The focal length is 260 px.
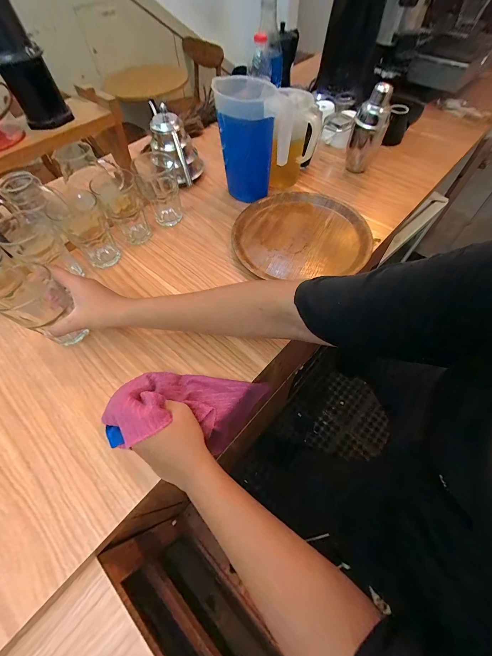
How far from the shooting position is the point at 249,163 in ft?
1.928

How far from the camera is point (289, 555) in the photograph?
0.869ft

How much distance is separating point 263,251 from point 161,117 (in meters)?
0.409

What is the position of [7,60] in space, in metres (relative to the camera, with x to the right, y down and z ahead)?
(-0.372, -0.417, 0.407)

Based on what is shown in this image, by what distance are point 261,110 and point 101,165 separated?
357mm

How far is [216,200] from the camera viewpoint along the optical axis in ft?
2.177

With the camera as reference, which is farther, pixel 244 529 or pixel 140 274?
pixel 140 274

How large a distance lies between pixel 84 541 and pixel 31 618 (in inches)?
3.07

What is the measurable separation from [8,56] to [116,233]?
28.9 centimetres

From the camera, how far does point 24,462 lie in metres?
0.369

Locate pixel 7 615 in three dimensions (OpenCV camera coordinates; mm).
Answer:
(-268, 324, 293)

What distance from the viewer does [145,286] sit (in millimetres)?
529

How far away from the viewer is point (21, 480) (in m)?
0.358

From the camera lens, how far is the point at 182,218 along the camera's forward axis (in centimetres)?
63.1

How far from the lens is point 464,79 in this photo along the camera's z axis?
748 mm

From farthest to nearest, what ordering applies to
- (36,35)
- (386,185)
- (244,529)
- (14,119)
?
1. (36,35)
2. (386,185)
3. (14,119)
4. (244,529)

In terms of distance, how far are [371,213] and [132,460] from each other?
685mm

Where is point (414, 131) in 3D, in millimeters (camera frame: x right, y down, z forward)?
(482, -563, 747)

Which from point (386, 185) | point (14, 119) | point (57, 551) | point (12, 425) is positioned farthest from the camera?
point (386, 185)

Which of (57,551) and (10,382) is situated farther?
(10,382)

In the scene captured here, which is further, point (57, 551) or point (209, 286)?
point (209, 286)

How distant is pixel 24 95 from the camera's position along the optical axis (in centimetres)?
43.8

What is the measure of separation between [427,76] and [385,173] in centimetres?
40.3
